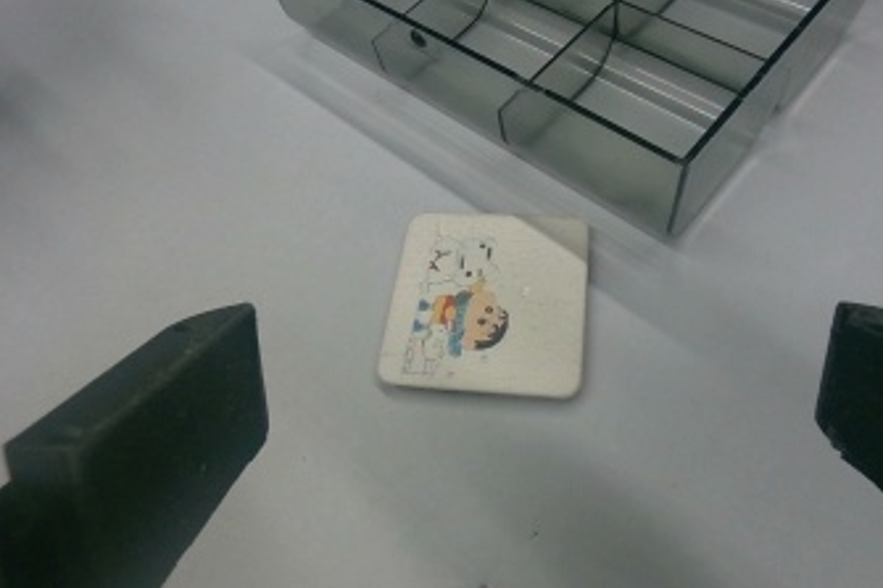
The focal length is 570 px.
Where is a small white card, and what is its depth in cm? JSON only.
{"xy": [488, 309], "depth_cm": 16.6}
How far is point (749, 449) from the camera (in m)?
0.14
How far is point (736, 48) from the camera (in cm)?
20.2
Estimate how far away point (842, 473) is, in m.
0.14
